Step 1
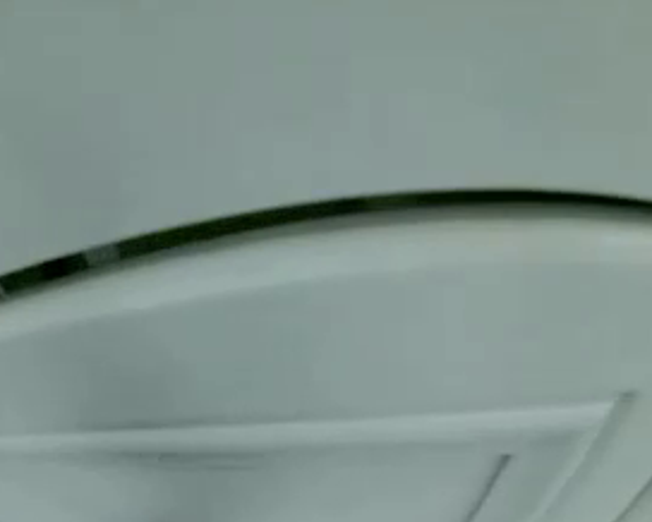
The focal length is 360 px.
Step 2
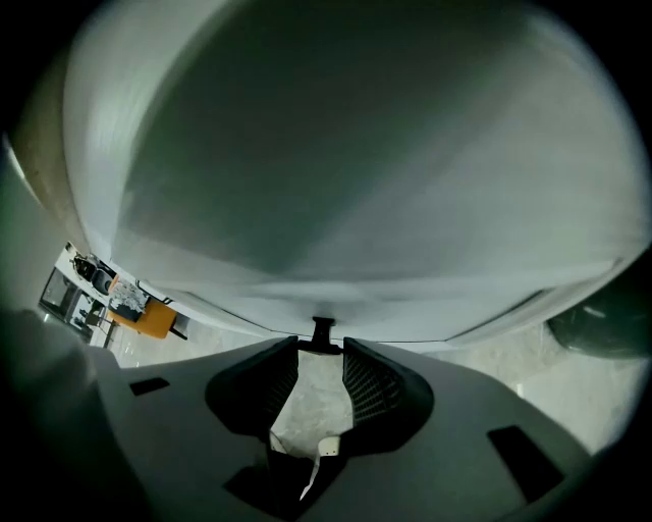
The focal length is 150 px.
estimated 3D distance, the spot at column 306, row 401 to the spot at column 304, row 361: 15.5 cm.
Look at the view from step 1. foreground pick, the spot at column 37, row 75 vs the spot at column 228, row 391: The spot at column 37, row 75.
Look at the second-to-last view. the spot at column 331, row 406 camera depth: 7.1 cm.
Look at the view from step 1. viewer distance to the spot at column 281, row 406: 7.0 cm.
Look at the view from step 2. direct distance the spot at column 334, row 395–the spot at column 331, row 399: 1.9 cm.
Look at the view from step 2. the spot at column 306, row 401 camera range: 45.9 cm.
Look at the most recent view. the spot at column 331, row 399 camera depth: 44.7 cm.
